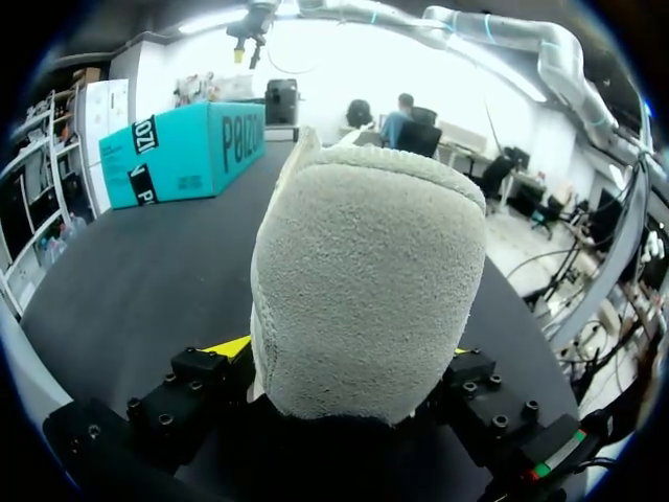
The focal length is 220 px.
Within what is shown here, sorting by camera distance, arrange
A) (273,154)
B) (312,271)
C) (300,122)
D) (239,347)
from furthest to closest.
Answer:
1. (300,122)
2. (273,154)
3. (239,347)
4. (312,271)

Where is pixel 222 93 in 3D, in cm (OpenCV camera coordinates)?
(-148.7, -214.2, 200.0)

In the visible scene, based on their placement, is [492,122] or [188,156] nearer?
[188,156]

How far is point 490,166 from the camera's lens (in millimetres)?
2239

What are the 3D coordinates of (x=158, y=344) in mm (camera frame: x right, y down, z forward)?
(-126, 62, 109)

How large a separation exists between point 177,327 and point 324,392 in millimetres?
131

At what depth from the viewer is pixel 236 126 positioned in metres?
0.34

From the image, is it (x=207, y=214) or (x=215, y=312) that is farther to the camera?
(x=207, y=214)

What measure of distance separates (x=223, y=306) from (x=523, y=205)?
4693 millimetres

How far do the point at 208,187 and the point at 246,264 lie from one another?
0.20 m

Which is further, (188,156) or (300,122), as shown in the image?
(300,122)

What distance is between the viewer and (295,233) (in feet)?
0.18

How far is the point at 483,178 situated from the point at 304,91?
8.802ft

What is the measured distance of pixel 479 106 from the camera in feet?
8.09

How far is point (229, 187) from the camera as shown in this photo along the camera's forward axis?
13.76 inches

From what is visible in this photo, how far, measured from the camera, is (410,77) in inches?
88.34

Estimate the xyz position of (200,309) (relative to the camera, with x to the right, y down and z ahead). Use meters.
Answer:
(-0.104, 0.039, 0.143)

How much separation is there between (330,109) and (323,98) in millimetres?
185

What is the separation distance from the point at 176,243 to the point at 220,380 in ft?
0.69

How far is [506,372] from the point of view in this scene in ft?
0.37

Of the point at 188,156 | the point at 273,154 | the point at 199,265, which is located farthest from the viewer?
the point at 273,154

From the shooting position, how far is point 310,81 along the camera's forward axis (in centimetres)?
220.4

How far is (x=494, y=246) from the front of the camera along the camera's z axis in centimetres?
194.1
